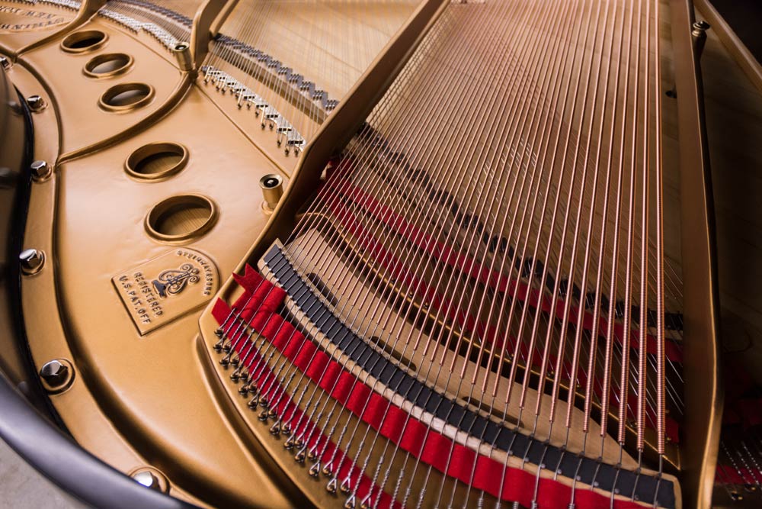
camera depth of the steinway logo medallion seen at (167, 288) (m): 0.604
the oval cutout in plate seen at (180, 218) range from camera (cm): 72.1
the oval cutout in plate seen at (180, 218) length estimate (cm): 7.9
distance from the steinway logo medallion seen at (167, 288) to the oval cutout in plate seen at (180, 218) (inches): 5.4
